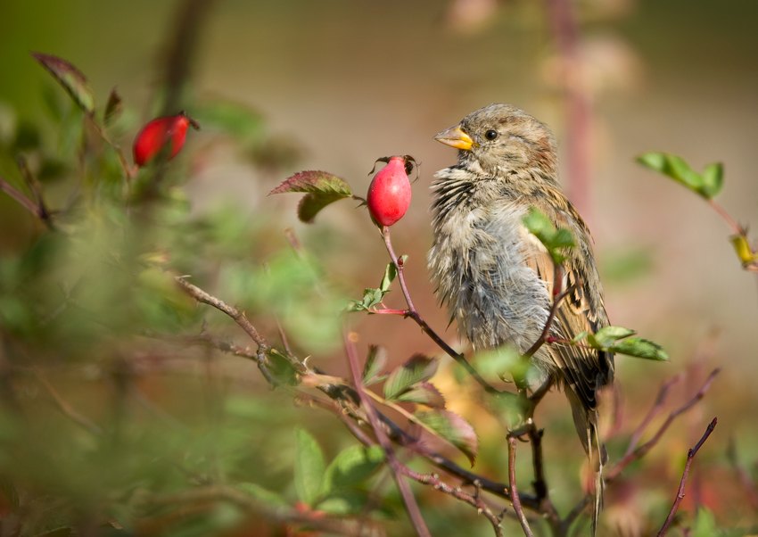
1. Sanity check: how long is the bird really (centimetres)? Digits only.
14
2. The bird width (centimetres)? Digits only.
5
3. Which object, the bird or the twig seen at <428, 327>, has more distance to the camera?
bird
